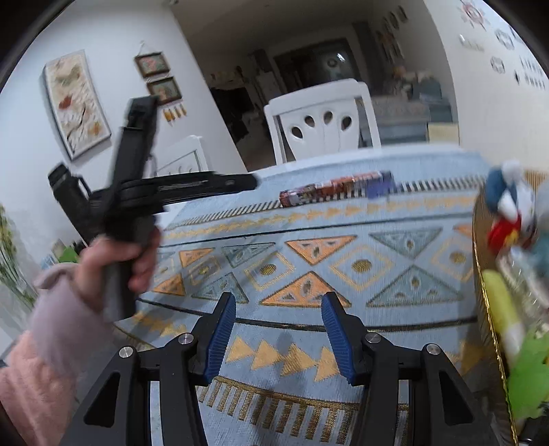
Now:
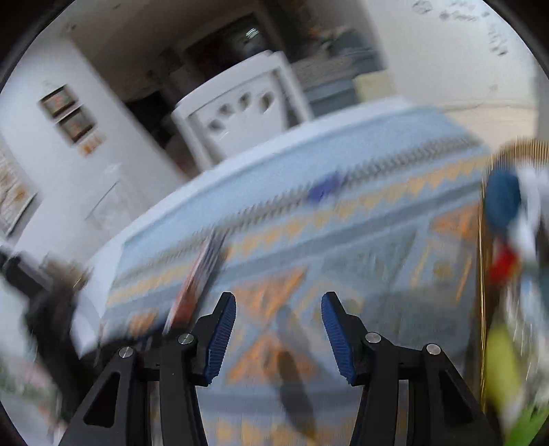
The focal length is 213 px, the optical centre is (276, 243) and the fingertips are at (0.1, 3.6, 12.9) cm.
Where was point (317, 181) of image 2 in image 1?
[374, 185]
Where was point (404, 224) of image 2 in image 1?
[433, 223]
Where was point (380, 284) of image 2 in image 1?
[407, 256]
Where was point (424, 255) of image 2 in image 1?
[445, 244]
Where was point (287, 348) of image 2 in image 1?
[326, 286]
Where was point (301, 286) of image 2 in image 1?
[345, 247]
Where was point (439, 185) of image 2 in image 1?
[466, 206]
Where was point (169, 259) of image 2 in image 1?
[235, 215]
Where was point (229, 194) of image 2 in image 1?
[299, 181]
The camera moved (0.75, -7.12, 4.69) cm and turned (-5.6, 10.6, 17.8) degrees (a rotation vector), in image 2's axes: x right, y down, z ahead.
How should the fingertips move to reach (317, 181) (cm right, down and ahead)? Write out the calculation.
Same point in image 1: (374, 185)
Lens distortion: too large to triangulate
Estimated depth ≈ 24.2 cm
Right of the camera ≈ 4.8 cm
Down from the camera ≈ -7.4 cm
From the fingertips = (right, down, depth) − fingertips = (4.8, -7.4, 24.2) − (0.1, 3.6, 12.9) = (4.7, -11.0, 11.3) cm
Is that point where the fingertips would close? no
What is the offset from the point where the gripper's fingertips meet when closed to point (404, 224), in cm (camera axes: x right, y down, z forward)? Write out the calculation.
Same point in image 1: (433, 223)
Lens distortion: too large to triangulate
Estimated depth ≈ 16.4 cm
Right of the camera ≈ 11.3 cm
Down from the camera ≈ -1.7 cm
From the fingertips = (right, down, depth) − fingertips = (11.3, -1.7, 16.4) − (0.1, 3.6, 12.9) = (11.2, -5.3, 3.5) cm
Is that point where the fingertips would close? no
